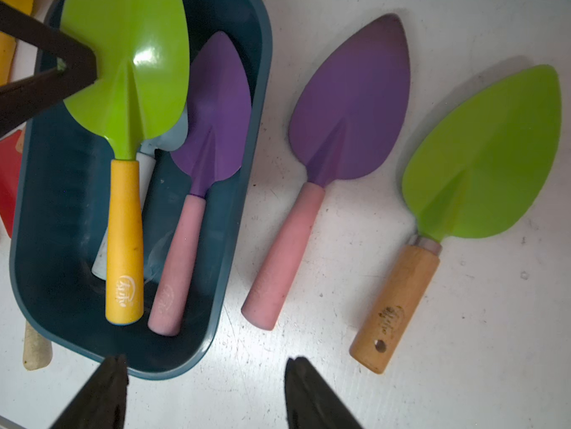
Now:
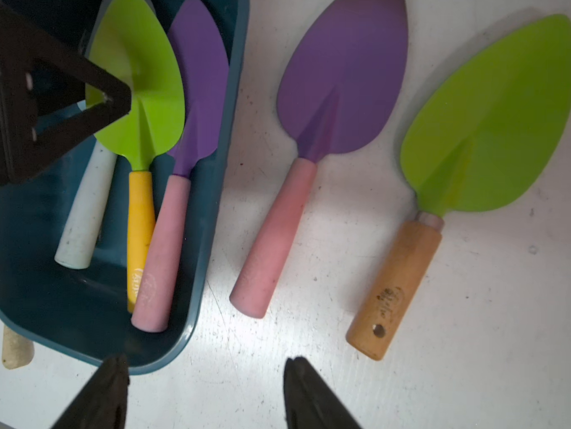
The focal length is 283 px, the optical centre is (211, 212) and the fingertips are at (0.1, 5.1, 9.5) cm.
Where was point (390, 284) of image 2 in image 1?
[391, 303]
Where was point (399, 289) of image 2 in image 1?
[400, 307]
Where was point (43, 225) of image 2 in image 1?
[67, 235]
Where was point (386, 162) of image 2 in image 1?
[389, 189]
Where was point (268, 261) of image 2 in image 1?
[278, 277]
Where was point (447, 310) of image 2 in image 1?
[444, 328]
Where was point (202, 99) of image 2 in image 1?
[222, 126]
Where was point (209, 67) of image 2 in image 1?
[231, 96]
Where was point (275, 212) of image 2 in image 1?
[285, 231]
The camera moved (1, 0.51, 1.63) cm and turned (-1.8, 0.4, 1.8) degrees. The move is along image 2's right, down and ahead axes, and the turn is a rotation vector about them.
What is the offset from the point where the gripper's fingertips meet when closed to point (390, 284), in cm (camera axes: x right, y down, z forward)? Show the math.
Match in image 1: (391, 303)
Lens distortion: small
Without the rotation = (391, 303) rotated by (1.8, -0.4, -1.8) degrees = (389, 287)
Disparity in y = 287 - 284 = 3 px, too small to triangulate
Depth by eye ≈ 17.0 cm
Right of the camera ≈ 10.8 cm
Down from the camera ≈ 4.0 cm
Offset = (right, down, depth) - fingertips = (10.8, 4.0, 17.0) - (0.1, 5.1, 9.5) = (10.7, -1.1, 7.5) cm
Between the fingers? no
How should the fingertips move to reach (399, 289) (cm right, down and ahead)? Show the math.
Match in image 1: (400, 307)
Lens distortion: small
Without the rotation = (400, 307) rotated by (1.8, -0.4, -1.8) degrees = (398, 291)
Disparity in y = 291 - 289 = 2 px, too small to triangulate
Depth by eye ≈ 16.8 cm
Right of the camera ≈ 11.2 cm
Down from the camera ≈ 4.2 cm
Offset = (right, down, depth) - fingertips = (11.2, 4.2, 16.8) - (0.1, 5.1, 9.5) = (11.1, -0.9, 7.3) cm
Between the fingers? no
